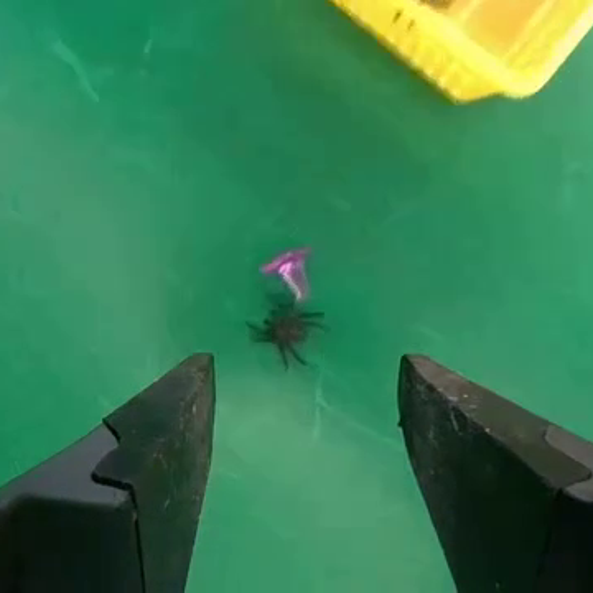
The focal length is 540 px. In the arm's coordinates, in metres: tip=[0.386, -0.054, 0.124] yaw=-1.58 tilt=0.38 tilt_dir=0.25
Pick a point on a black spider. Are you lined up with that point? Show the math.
Black spider: pixel (289, 323)
Spot straight below the gripper: (322, 337)
Gap right in the picture ~ -0.014 m
Gap up in the picture ~ 0.006 m
Picture right, in the arm's axes = (cos(yaw), sin(yaw)) = (cos(-1.58), sin(-1.58)) = (-0.009, -1.000)
Picture up, in the arm's axes = (-sin(yaw), cos(yaw)) = (1.000, -0.009)
Move = gap right * picture right + gap up * picture up = -0.014 * (-0.009, -1.000) + 0.006 * (1.000, -0.009) = (0.006, 0.014) m
New position = tip + move = (0.386, -0.054) + (0.006, 0.014) = (0.392, -0.040) m
Length of the move = sqrt(0.006**2 + 0.014**2) = 0.015 m
Lined up (within 0.02 m)? 0.015 < 0.02, so yes
